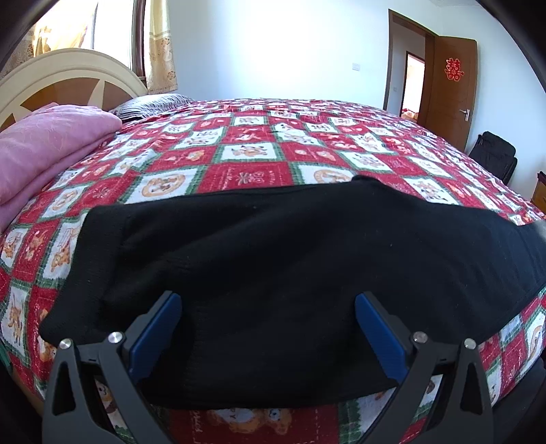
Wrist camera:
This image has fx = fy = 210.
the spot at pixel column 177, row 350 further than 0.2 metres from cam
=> No
